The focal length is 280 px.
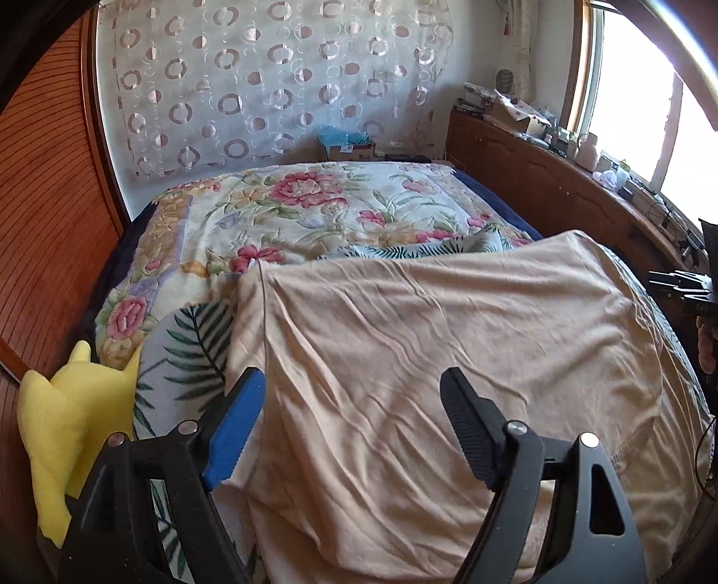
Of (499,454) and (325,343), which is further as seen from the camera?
(325,343)

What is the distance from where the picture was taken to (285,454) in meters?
0.13

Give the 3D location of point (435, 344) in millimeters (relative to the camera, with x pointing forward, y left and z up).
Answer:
(190, -59, -30)

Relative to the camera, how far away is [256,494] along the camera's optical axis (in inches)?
4.68

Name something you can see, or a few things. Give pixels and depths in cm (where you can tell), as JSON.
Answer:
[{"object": "wooden cabinet", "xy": [561, 189], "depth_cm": 105.6}, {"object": "floral quilt", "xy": [314, 211], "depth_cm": 83.0}, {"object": "beige garment", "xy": [449, 360], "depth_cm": 18.2}, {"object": "yellow plush toy", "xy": [58, 431]}]

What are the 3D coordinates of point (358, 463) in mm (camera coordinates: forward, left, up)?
(126, -3, -83)

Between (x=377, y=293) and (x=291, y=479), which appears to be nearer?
(x=291, y=479)

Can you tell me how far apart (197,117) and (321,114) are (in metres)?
0.80

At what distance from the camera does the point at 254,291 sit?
0.612 feet

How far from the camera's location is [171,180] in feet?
4.73

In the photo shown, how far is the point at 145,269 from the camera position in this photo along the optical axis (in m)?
0.55

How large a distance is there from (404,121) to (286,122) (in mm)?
808

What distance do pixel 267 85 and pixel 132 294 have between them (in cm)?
150.3

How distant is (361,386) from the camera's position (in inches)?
6.42

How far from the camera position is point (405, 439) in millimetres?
140

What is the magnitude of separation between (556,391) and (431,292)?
13.4 centimetres

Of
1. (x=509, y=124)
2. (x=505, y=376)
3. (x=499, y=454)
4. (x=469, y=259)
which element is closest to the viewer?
(x=499, y=454)

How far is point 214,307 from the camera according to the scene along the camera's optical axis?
0.21m
